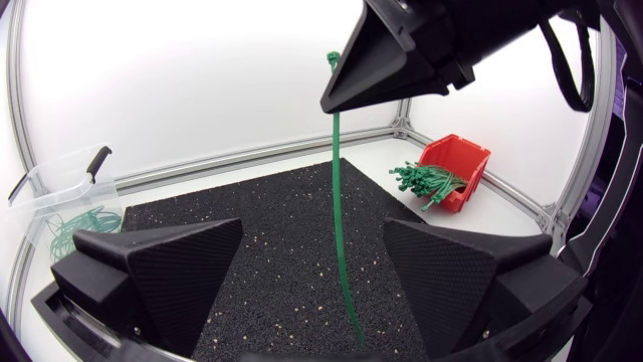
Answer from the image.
Question: Tell me the distance between point (405, 138) and point (257, 311).
(1) 1.23m (2) 0.81m (3) 2.87m (4) 1.88m
Answer: (2)

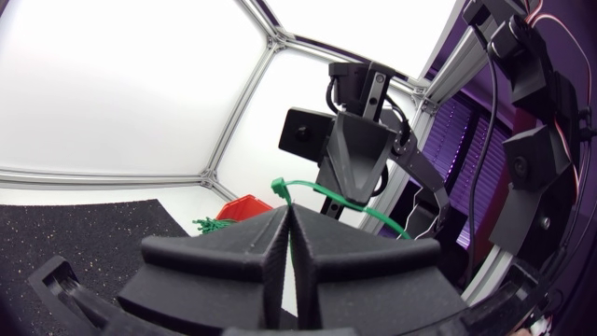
Question: Tell me the distance between point (164, 281) and point (177, 121).
(1) 0.78m (2) 1.37m
Answer: (1)

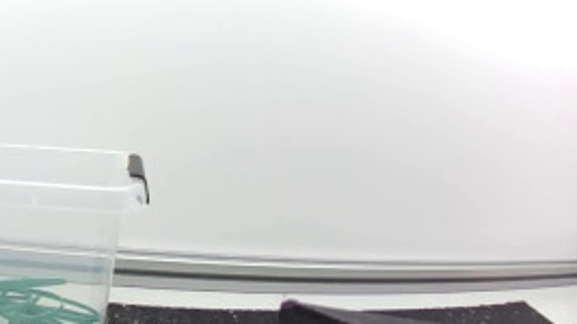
Question: Tell me the distance between point (461, 9) and point (24, 193).
(1) 0.68m (2) 1.42m
Answer: (1)

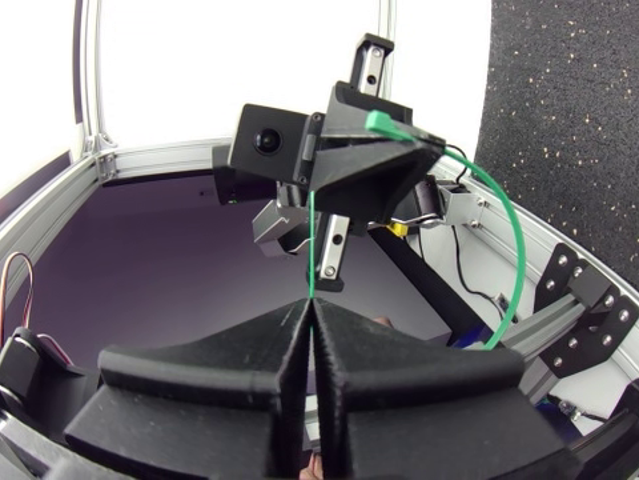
Question: Tell me the distance between point (405, 255) and point (494, 266).
(1) 2.29m (2) 1.51m
Answer: (2)

